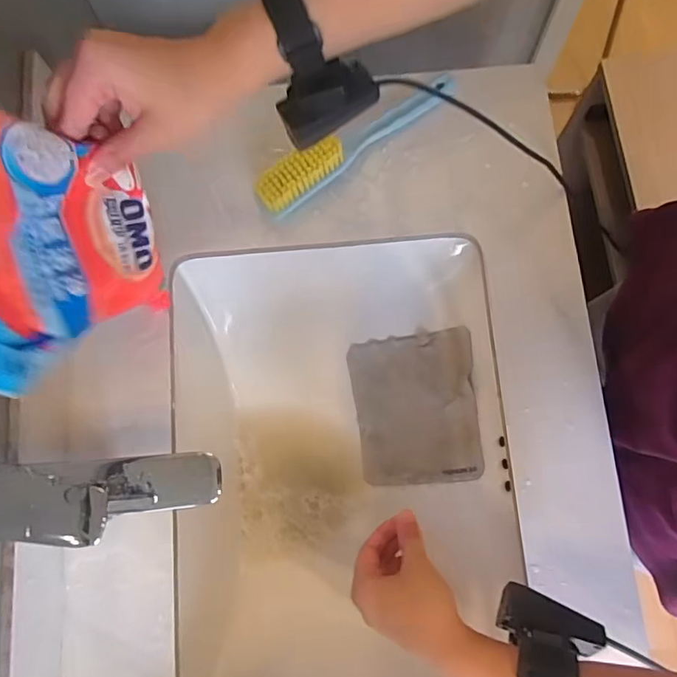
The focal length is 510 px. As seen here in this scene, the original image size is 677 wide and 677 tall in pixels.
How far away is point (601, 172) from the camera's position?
1020 millimetres

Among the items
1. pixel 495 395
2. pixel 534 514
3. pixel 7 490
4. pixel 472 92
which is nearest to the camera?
pixel 7 490

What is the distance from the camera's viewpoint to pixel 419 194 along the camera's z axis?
521 millimetres

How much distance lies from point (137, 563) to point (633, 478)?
45.2 cm

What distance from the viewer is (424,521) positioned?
0.532m

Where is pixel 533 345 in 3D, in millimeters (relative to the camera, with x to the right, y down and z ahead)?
(182, 8, 467)

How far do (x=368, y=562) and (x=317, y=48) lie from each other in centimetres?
37.2

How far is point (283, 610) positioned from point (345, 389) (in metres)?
0.247

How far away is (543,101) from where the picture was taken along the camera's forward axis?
1.754ft

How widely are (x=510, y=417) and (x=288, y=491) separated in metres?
0.267

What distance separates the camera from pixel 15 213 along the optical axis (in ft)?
1.057

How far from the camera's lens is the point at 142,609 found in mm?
422

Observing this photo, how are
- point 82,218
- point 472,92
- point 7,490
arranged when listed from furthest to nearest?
point 472,92, point 82,218, point 7,490

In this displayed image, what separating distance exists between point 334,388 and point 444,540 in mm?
208

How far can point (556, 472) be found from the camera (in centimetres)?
43.8

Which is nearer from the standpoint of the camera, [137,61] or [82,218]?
[137,61]

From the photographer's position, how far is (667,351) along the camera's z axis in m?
0.380

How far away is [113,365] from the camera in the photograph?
476 millimetres

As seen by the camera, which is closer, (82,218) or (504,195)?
(82,218)

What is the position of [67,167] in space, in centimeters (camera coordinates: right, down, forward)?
(-16.9, -10.5, 34.2)

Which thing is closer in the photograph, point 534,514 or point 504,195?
point 534,514

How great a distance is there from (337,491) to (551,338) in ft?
0.932

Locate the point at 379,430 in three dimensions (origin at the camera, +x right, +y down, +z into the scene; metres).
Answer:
(0.048, 0.107, 0.578)
